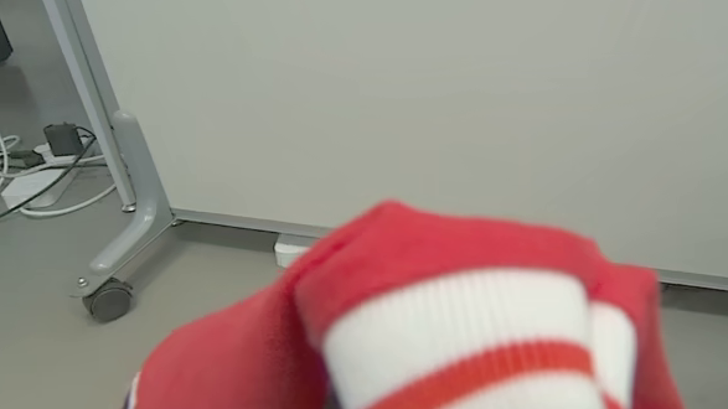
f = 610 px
Point <42, 78> is how far from the camera? Reply in plain English.
The depth is 74.3 in.
Depth of point <34, 144> from the viewer? Reply in plain English.
Around 59.0 in.
What's the front-to-back distance from point <710, 248> to point <40, 286>, relative to the camera? Reply in plain English.
About 12.3 in further away.
Say the depth of point <83, 26>. Reply in plain English.
I'd estimate 34.6 in.
depth of point <251, 35>
Reply in plain English.
Around 30.8 in.
How much distance separates the camera from point <342, 161>? Reply in plain English.
That's 32.8 in.
